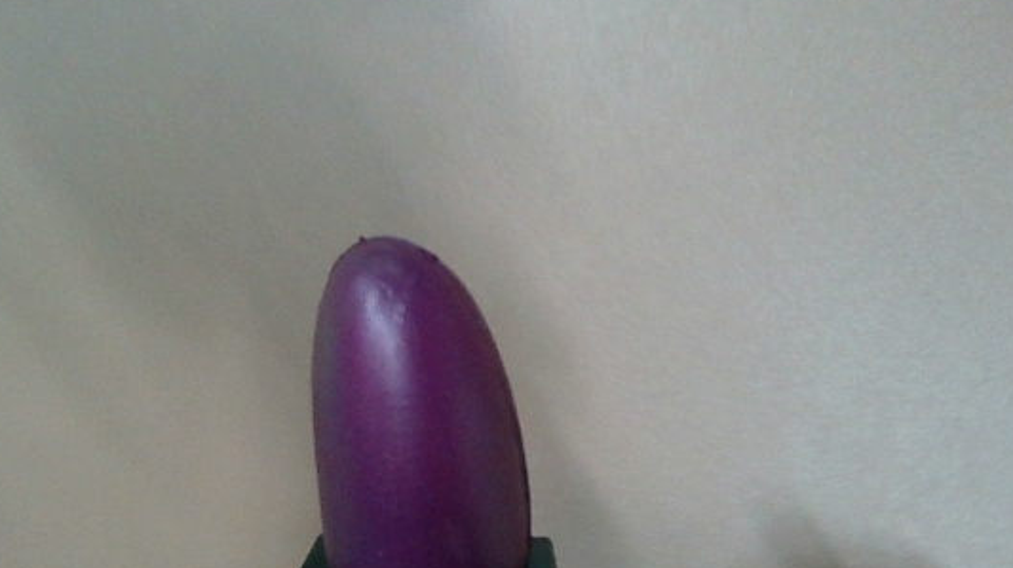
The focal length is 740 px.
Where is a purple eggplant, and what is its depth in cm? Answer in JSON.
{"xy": [417, 430], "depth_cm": 12.4}
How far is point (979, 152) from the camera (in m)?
0.205
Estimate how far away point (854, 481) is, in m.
0.220
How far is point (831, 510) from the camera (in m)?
0.222
